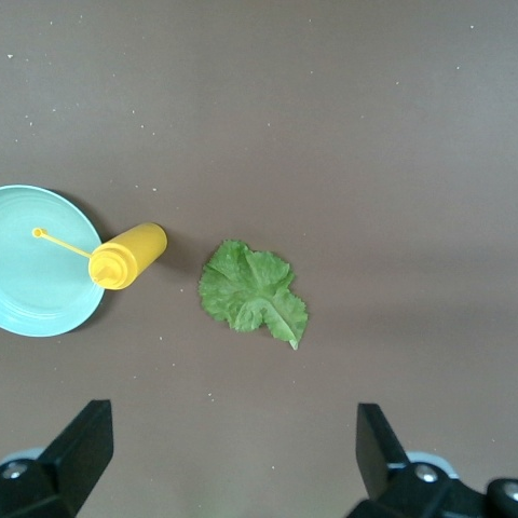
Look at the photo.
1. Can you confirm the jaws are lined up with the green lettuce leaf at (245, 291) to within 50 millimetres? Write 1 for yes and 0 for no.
1
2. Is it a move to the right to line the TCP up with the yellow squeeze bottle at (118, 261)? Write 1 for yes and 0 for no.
0
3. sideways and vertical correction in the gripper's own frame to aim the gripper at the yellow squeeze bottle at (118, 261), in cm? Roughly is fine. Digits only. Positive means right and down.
-13, -3
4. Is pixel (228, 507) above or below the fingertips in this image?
below
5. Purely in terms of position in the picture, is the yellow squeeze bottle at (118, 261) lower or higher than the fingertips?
higher
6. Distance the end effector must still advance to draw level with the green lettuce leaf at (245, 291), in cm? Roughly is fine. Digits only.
38
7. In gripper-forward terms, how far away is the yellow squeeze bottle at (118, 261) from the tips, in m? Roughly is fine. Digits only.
0.24
